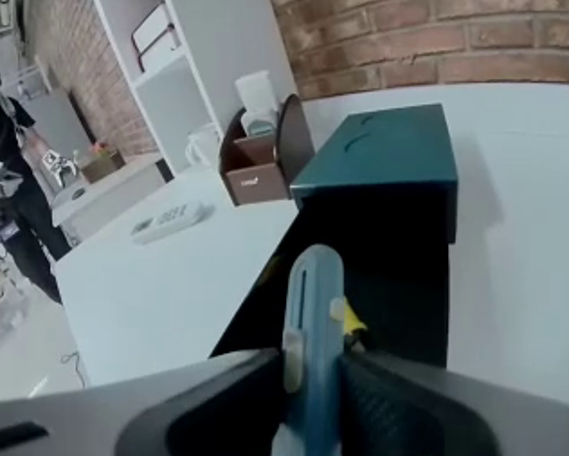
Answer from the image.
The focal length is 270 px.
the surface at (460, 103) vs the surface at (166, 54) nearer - The surface at (460, 103)
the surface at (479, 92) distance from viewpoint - 35 centimetres
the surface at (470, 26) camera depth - 34 centimetres
